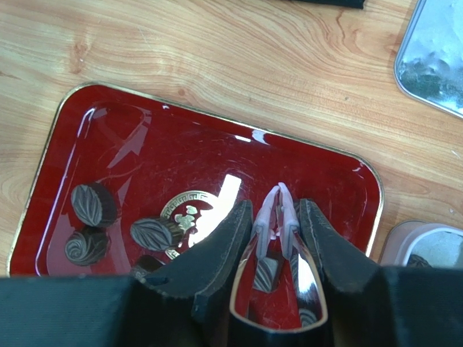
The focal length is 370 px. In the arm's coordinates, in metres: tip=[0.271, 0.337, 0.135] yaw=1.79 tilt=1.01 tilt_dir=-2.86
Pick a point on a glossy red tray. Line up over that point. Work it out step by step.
Glossy red tray: at (180, 161)
Where the gripper would land: (291, 214)
Gap right in the picture ~ -0.082 m
Gap up in the picture ~ 0.039 m
Picture right, in the arm's axes = (cos(yaw), sin(yaw)) = (cos(1.79), sin(1.79)) = (-0.217, 0.976)
Picture up, in the arm's axes = (-sin(yaw), cos(yaw)) = (-0.976, -0.217)
Move = gap right * picture right + gap up * picture up = -0.082 * (-0.217, 0.976) + 0.039 * (-0.976, -0.217) = (-0.020, -0.088) m
New position = tip + move = (0.271, 0.337) + (-0.020, -0.088) = (0.251, 0.249) m
Length of the move = sqrt((-0.020)**2 + (-0.088)**2) = 0.090 m
Lined up before moving (within 0.02 m)? 0.090 >= 0.02, so no
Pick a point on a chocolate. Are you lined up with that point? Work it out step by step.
Chocolate: at (93, 201)
Where the gripper would land: (291, 214)
Gap right in the picture ~ -0.139 m
Gap up in the picture ~ 0.009 m
Picture right, in the arm's axes = (cos(yaw), sin(yaw)) = (cos(1.79), sin(1.79)) = (-0.217, 0.976)
Picture up, in the arm's axes = (-sin(yaw), cos(yaw)) = (-0.976, -0.217)
Move = gap right * picture right + gap up * picture up = -0.139 * (-0.217, 0.976) + 0.009 * (-0.976, -0.217) = (0.021, -0.138) m
New position = tip + move = (0.271, 0.337) + (0.021, -0.138) = (0.292, 0.199) m
Length of the move = sqrt(0.021**2 + (-0.138)**2) = 0.140 m
Lined up (within 0.02 m)? 0.140 >= 0.02, so no
